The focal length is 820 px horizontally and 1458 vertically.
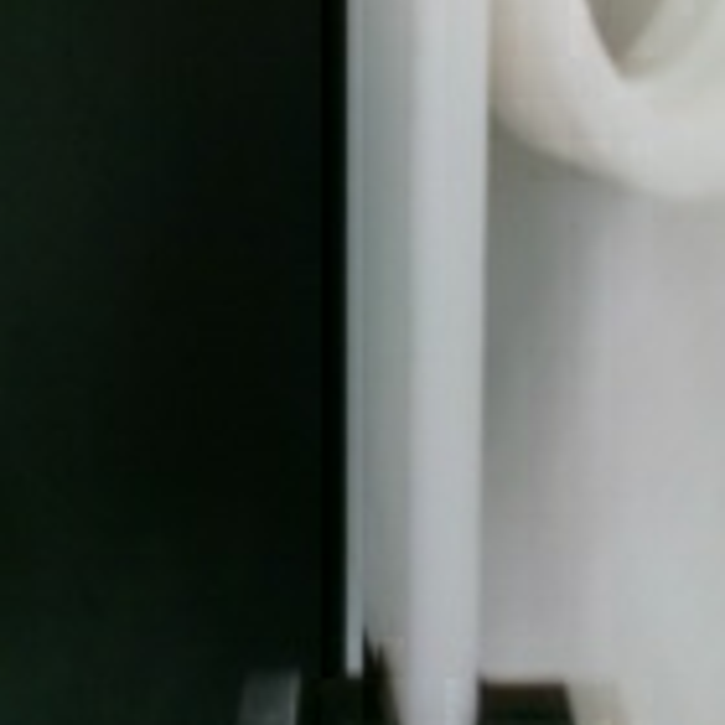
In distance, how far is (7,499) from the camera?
0.103m

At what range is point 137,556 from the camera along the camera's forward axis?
10.7 cm

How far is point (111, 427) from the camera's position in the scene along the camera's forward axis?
105 mm

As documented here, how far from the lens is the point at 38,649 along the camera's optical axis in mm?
106

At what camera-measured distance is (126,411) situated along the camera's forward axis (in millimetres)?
105

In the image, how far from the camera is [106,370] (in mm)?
104

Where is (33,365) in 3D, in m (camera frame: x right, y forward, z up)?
(-0.041, 0.102, 0.000)

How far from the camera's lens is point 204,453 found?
10.8 centimetres

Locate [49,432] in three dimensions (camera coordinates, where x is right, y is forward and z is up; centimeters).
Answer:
(-3.9, 10.3, -0.5)

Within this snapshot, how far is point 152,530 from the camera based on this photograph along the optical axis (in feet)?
0.352

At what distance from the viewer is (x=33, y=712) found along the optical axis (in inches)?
4.18
